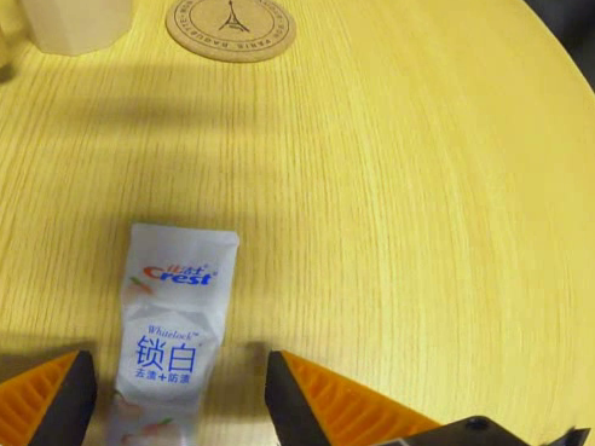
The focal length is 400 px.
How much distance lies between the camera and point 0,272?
0.457 feet

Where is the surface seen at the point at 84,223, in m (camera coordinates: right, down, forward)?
(-0.097, 0.001, 0.160)

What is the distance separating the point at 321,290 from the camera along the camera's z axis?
180mm

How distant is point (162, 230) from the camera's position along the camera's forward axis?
158 millimetres

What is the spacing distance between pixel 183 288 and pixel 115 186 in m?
0.07

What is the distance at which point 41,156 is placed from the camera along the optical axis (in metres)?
0.16

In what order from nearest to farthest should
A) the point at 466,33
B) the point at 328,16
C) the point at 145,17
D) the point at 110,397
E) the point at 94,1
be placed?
the point at 110,397 → the point at 94,1 → the point at 145,17 → the point at 328,16 → the point at 466,33

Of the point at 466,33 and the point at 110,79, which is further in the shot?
the point at 466,33

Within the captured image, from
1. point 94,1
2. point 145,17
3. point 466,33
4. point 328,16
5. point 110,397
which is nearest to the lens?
point 110,397

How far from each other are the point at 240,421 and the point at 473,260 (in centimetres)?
15.5

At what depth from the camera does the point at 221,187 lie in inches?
7.28

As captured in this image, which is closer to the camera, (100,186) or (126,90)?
(100,186)

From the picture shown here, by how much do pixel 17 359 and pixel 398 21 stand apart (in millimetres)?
372

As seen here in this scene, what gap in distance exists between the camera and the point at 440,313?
19.3 cm

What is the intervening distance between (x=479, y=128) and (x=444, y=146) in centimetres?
4.7

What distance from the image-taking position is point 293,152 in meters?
0.20

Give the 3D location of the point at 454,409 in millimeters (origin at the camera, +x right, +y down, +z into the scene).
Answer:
(93, 112, 177)

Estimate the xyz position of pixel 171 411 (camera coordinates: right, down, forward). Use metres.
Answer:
(-0.043, 0.085, 0.130)

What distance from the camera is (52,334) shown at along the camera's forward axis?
138 mm

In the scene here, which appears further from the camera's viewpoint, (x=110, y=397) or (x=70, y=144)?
(x=70, y=144)

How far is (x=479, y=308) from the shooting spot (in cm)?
20.2

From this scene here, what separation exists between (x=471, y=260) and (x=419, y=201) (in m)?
0.05

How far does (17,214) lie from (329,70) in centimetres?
20.9
